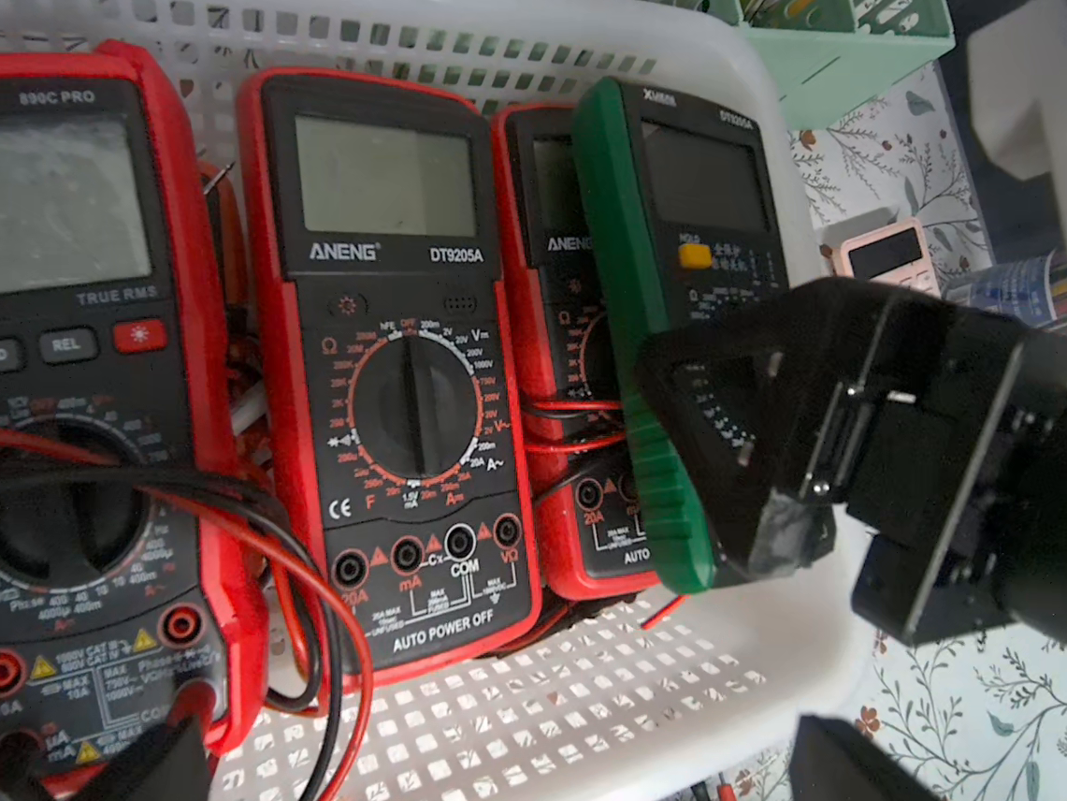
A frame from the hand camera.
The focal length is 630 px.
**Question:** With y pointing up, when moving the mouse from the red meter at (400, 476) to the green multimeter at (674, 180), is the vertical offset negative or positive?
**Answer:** Positive.

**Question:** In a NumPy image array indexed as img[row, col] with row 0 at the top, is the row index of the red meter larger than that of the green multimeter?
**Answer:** Yes.

